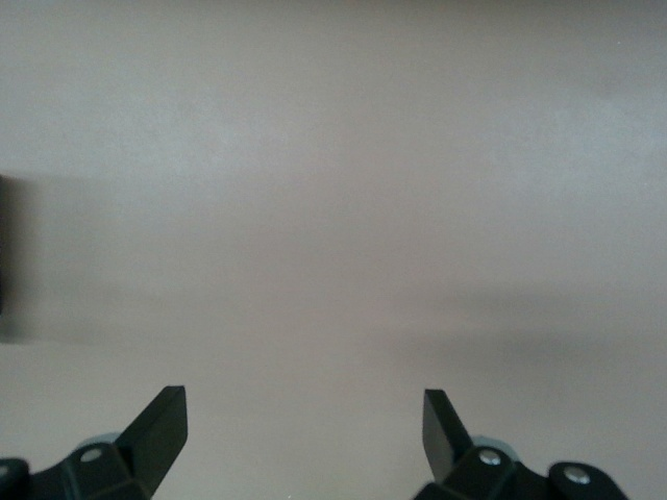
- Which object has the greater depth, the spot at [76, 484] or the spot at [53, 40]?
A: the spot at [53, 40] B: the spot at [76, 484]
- A
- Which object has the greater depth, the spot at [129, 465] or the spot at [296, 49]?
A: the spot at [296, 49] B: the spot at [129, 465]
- A
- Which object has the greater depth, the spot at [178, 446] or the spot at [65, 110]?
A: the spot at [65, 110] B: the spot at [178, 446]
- A
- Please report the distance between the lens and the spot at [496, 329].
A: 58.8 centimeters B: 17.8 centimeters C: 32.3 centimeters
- A
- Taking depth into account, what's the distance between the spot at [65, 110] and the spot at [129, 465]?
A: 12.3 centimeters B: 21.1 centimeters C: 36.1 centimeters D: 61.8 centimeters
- D
